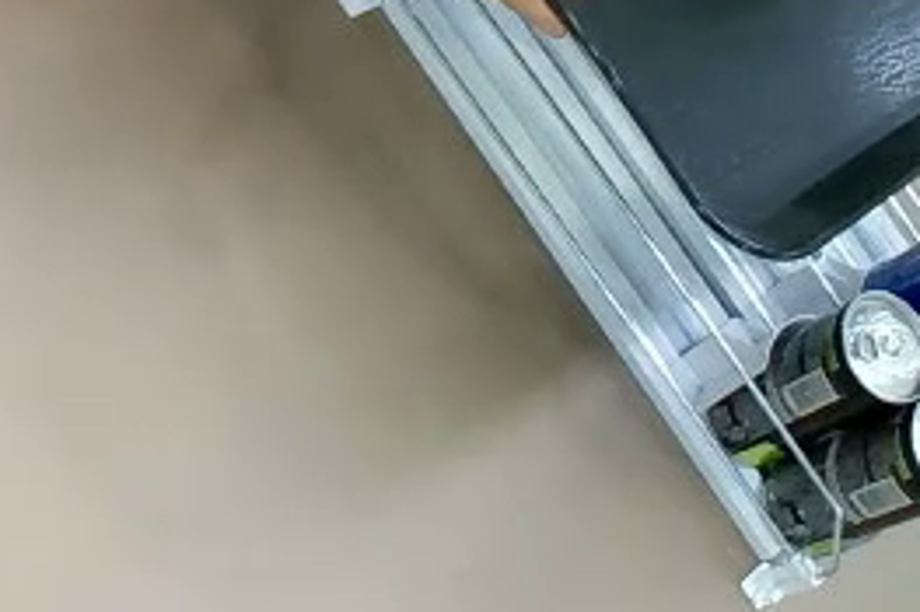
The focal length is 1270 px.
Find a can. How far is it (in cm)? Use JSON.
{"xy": [851, 361], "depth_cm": 53.1}
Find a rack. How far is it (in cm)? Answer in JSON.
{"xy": [680, 299], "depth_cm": 64.9}
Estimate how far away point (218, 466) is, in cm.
51.9
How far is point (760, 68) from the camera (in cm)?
48.0
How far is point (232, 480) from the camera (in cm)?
51.9
